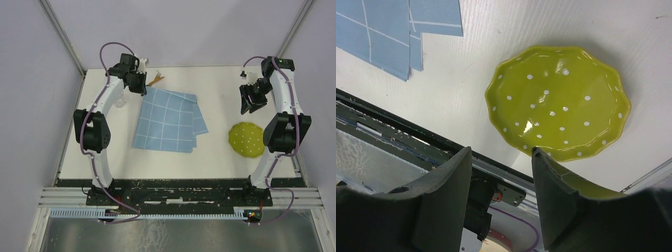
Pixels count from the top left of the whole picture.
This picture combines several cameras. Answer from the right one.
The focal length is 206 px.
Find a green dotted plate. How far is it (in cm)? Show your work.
Pixel: (559, 102)
Edge pixels: (494, 74), (622, 132)
Size in the image = √((622 - 494)² + (132 - 74)²) = 141 px
True size ≈ 18.7 cm
Depth = focal length · true size / size in the image = 206 · 18.7 / 141 = 27.3 cm
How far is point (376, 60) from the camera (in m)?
0.356
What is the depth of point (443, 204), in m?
0.078
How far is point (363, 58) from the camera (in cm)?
36.4
